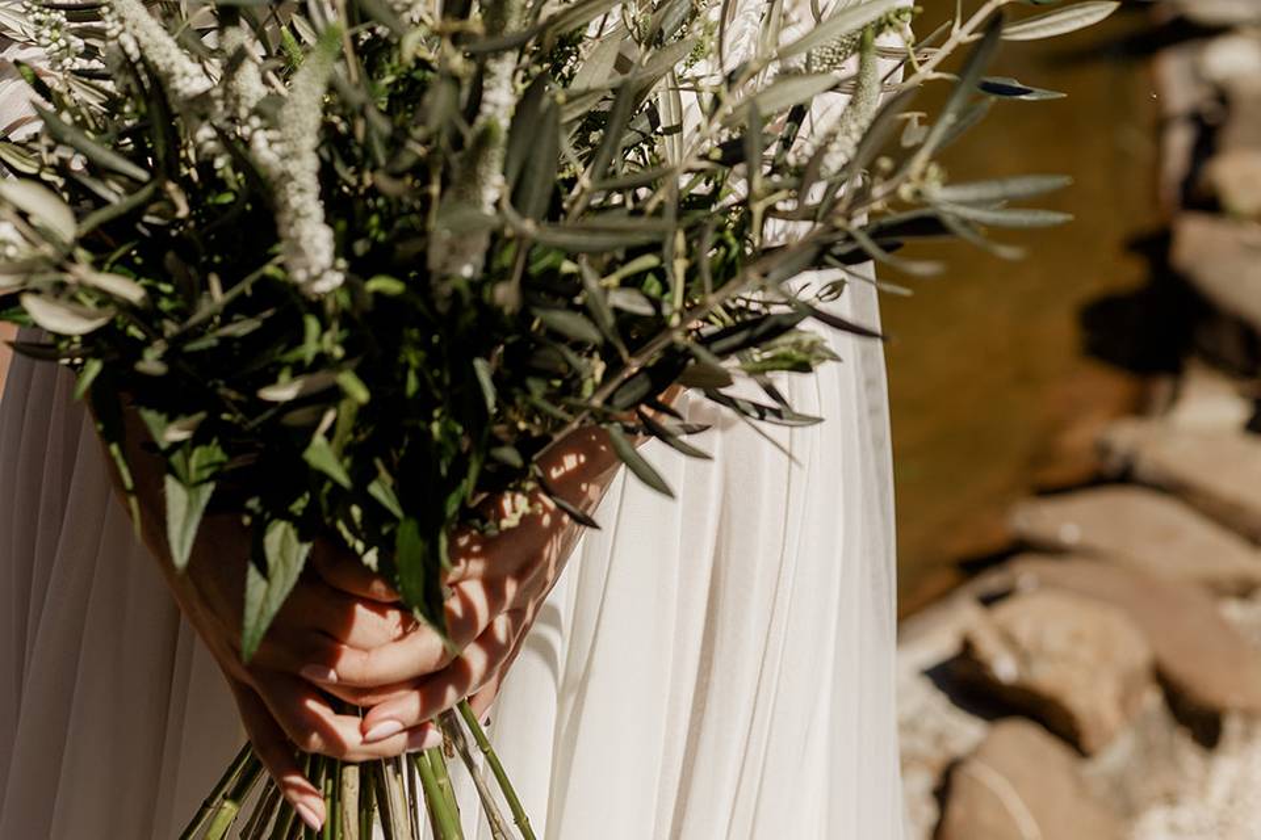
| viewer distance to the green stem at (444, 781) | 933 millimetres |
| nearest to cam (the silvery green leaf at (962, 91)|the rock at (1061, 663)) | the silvery green leaf |
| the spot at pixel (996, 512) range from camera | 2723 millimetres |
